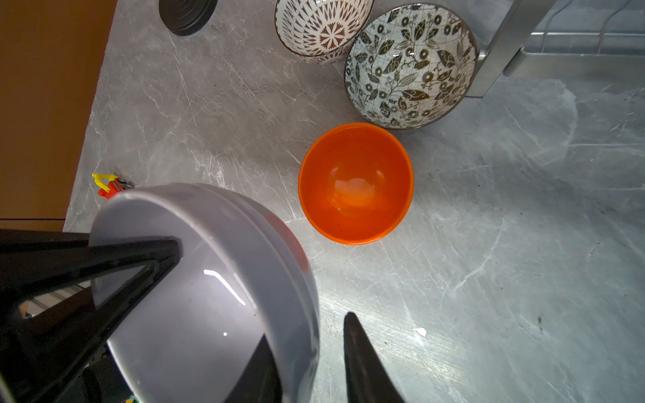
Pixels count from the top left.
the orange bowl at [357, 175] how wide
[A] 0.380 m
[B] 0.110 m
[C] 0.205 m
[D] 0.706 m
B
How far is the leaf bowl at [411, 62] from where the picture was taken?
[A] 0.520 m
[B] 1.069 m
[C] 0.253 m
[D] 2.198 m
C
